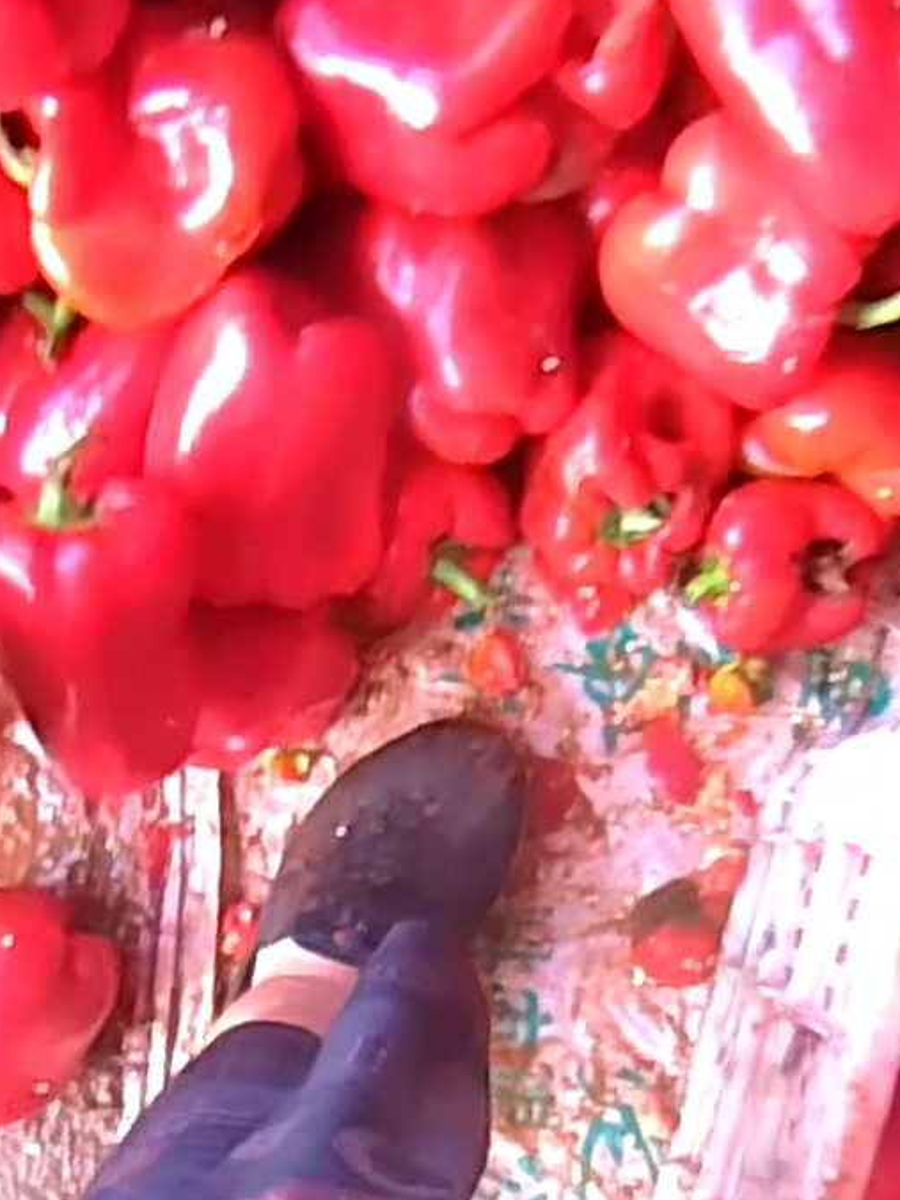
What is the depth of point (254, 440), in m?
0.542
